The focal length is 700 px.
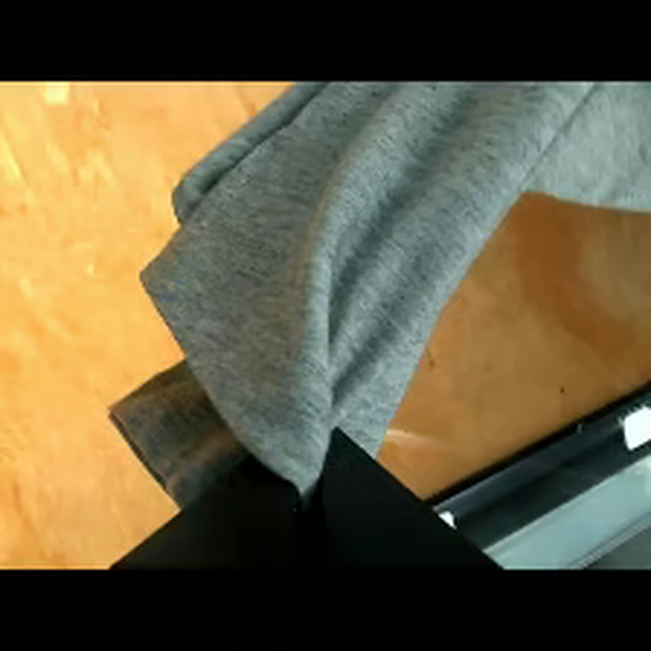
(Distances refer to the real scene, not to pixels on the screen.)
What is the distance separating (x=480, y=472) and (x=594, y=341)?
0.095 meters

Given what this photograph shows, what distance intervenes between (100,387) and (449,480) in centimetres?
17.8

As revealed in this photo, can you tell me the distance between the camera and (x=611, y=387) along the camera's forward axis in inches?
15.17

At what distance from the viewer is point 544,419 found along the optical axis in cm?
36.8

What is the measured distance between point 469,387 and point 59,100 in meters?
0.221

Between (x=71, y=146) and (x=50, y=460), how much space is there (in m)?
0.115

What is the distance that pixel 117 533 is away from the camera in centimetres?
27.7

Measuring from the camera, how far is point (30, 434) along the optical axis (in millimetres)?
257

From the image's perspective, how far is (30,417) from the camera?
25.6 cm

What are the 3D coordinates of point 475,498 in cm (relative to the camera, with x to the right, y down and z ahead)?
(8.7, 8.2, 35.4)

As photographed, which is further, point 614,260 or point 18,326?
point 614,260

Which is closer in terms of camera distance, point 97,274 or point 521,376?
point 97,274

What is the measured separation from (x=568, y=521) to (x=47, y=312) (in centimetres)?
28.5

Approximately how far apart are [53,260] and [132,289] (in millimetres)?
30

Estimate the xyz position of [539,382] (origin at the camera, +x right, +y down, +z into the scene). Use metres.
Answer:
(0.122, 0.024, 0.361)

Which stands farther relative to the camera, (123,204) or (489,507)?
(489,507)

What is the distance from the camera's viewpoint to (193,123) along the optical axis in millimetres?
263

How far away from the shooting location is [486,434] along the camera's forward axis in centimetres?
35.2

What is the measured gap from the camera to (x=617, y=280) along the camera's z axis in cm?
37.3

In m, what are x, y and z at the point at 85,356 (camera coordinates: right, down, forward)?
(-0.081, 0.007, 0.260)

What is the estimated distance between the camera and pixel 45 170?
0.244 metres
